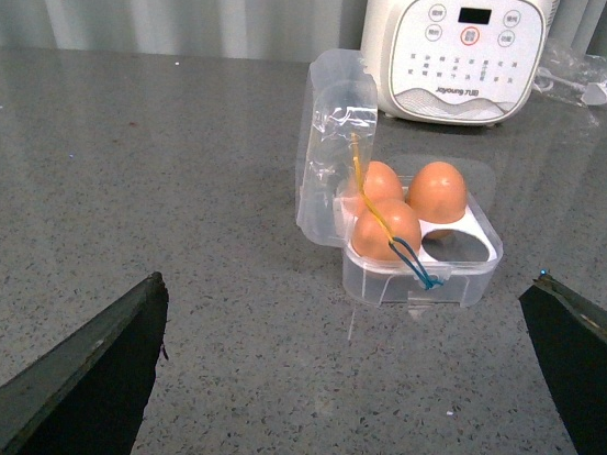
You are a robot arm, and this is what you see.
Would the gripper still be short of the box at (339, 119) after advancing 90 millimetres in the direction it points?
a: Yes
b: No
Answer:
a
